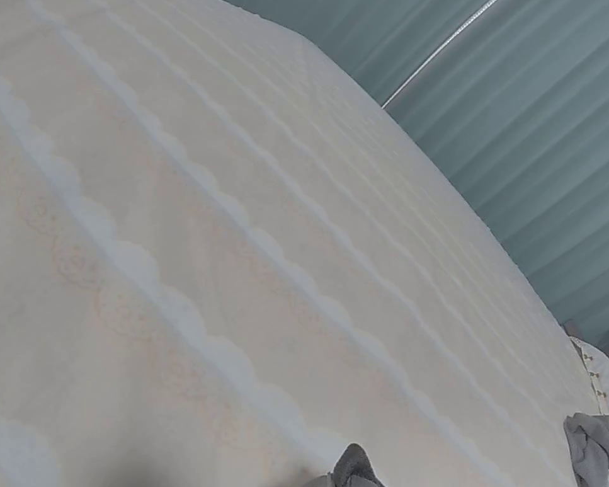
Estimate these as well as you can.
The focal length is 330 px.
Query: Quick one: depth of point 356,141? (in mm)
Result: 482 mm
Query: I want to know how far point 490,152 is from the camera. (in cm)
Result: 121.3 cm
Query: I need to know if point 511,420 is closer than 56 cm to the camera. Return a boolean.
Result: True
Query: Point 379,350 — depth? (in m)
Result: 0.188 m
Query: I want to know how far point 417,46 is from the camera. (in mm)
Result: 1214 mm
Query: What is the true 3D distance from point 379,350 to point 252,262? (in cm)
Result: 9.3 cm
